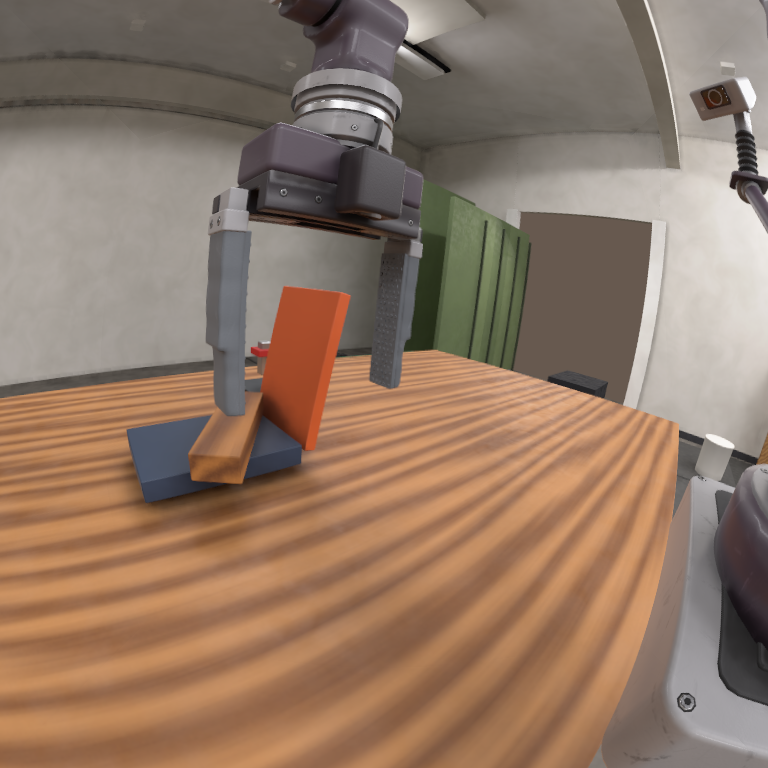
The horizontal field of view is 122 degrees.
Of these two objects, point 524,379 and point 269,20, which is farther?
point 269,20

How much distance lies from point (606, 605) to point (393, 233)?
392mm

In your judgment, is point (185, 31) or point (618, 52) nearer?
point (618, 52)

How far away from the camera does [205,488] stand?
38.8cm

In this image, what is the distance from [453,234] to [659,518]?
311.1cm

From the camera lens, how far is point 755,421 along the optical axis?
7.606ft

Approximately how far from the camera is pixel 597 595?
285mm

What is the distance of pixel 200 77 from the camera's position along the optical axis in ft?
8.38

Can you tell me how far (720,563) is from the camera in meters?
0.07

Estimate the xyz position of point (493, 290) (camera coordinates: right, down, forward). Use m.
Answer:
(1.219, -1.041, 3.807)

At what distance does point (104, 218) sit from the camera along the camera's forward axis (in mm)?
2675

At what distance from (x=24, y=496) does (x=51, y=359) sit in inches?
151.92

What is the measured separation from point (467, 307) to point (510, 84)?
8.225 feet

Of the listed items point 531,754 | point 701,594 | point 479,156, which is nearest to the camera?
point 701,594

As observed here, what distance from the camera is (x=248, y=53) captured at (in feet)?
7.63

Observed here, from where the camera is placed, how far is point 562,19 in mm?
1459

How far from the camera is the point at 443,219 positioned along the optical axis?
411.4 centimetres

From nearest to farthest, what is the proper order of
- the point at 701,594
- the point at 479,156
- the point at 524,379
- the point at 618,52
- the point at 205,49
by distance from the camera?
the point at 701,594
the point at 524,379
the point at 618,52
the point at 205,49
the point at 479,156

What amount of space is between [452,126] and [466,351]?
3.16 meters

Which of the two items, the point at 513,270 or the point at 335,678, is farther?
the point at 513,270

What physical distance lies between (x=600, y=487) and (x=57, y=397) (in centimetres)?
111.4

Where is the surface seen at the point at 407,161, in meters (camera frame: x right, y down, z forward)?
(0.367, -3.476, 4.901)

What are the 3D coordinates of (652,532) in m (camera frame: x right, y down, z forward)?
(0.380, 0.210, 0.382)
